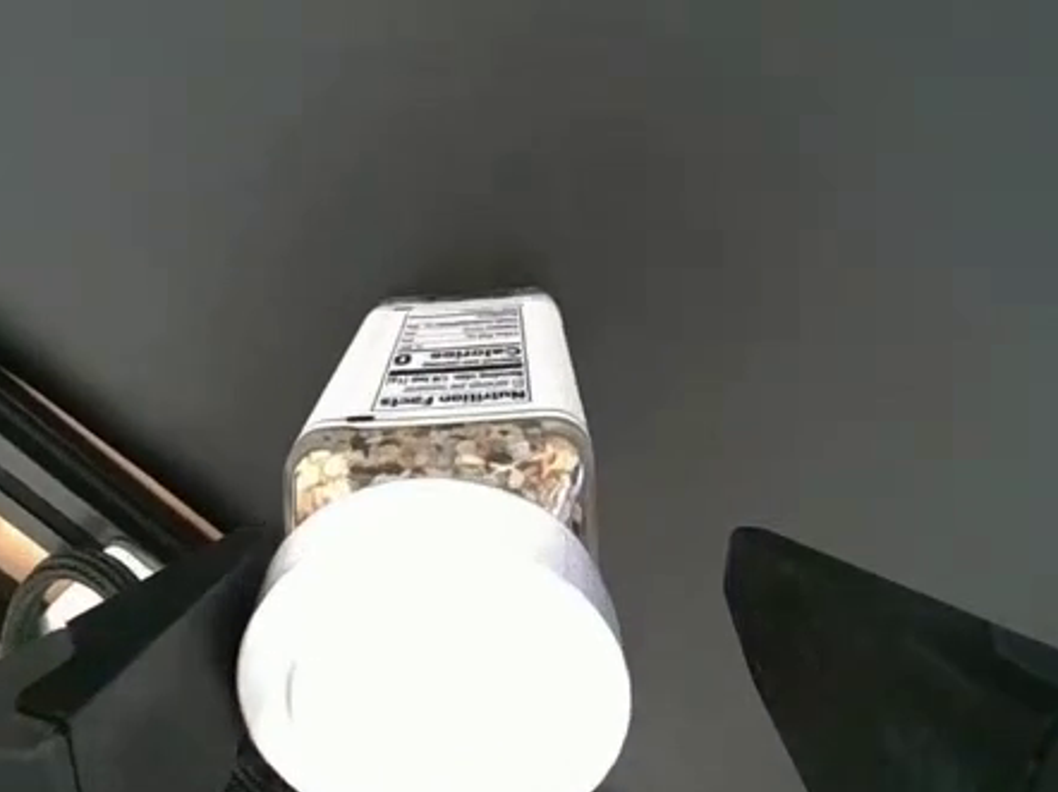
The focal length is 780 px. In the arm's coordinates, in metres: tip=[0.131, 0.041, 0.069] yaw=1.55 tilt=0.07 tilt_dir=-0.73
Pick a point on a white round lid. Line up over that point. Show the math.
White round lid: pixel (436, 671)
Spot straight below the gripper: (494, 574)
Offset right in the image: about -0.007 m
Offset up in the image: about 0.004 m
Image right, in the arm's axes = (cos(yaw), sin(yaw)) = (cos(1.55), sin(1.55)) = (0.021, 1.000)
Image up, in the arm's axes = (-sin(yaw), cos(yaw)) = (-1.000, 0.021)
Move = offset right * image right + offset up * image up = -0.007 * (0.021, 1.000) + 0.004 * (-1.000, 0.021) = (-0.004, -0.007) m
New position = tip + move = (0.131, 0.041) + (-0.004, -0.007) = (0.127, 0.034) m
Distance to move = sqrt((-0.004)^2 + (-0.007)^2) = 0.008 m
Lined up before moving (within 0.02 m)? 0.008 < 0.02, so yes
